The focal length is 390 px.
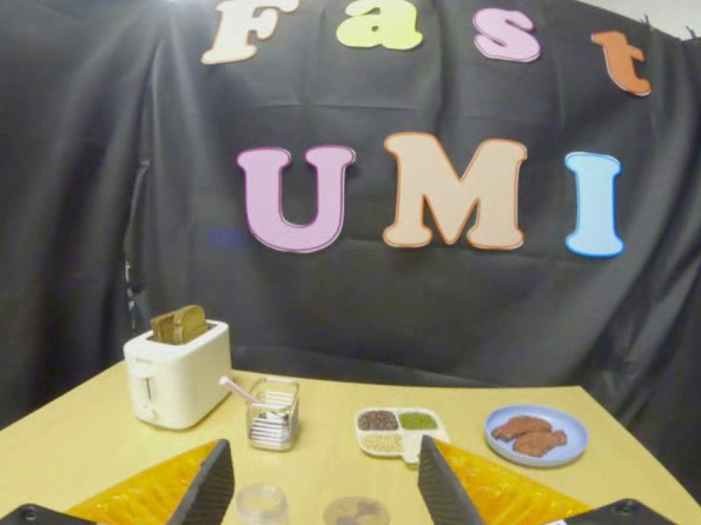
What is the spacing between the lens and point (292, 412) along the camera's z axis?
53.0 centimetres

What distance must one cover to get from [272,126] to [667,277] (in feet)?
3.888

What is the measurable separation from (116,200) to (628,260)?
1.368 m

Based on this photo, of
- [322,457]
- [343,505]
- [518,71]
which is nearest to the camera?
[343,505]

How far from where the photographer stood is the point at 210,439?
0.515 meters

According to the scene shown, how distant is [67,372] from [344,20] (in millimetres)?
1295

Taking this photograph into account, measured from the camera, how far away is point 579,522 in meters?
0.060

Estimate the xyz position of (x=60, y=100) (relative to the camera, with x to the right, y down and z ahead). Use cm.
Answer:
(-70.5, -48.7, 67.2)

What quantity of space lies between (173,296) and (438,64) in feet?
3.199

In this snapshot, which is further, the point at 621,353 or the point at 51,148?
the point at 621,353

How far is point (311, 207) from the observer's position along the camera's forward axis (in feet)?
3.018

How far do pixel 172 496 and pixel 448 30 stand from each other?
117.1 cm

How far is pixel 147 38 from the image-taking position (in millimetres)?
867

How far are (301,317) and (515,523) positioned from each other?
0.900 metres

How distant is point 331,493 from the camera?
418mm

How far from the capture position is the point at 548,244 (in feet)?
2.906

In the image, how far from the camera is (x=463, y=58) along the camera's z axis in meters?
0.860

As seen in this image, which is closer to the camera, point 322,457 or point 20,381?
point 322,457

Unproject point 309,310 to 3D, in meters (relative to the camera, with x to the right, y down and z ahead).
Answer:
(-0.102, 0.135, 0.950)

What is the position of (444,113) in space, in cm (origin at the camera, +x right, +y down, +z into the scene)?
(23.4, -42.9, 88.0)

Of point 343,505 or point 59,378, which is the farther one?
point 59,378

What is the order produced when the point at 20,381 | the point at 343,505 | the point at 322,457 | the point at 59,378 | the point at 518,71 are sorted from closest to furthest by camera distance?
the point at 343,505 → the point at 322,457 → the point at 20,381 → the point at 59,378 → the point at 518,71

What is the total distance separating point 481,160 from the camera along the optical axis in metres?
0.882
